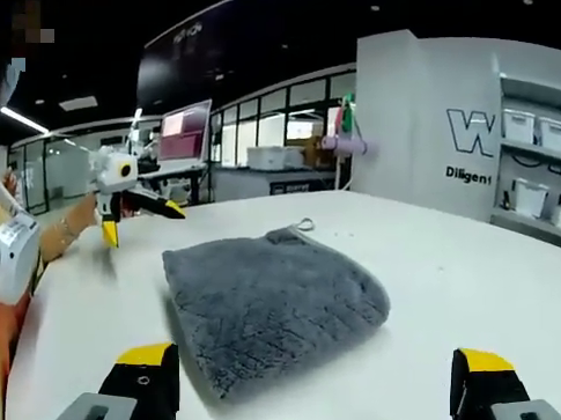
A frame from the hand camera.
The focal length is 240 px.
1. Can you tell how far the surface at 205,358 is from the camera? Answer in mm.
133 millimeters
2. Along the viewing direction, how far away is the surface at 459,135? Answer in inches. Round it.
76 inches
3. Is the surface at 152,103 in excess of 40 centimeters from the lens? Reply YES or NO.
YES
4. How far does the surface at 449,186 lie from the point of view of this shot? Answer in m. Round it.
2.08 meters
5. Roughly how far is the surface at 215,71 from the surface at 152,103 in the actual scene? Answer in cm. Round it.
42 centimeters
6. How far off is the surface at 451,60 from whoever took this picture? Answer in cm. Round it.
178 centimeters
